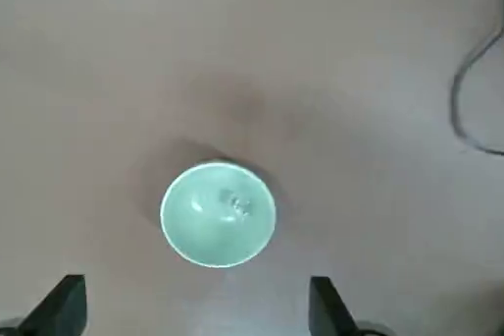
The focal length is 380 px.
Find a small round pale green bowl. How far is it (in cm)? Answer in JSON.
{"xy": [219, 214], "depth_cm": 44.5}
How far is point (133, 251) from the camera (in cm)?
47.5
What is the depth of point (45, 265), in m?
0.481
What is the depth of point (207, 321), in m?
0.504
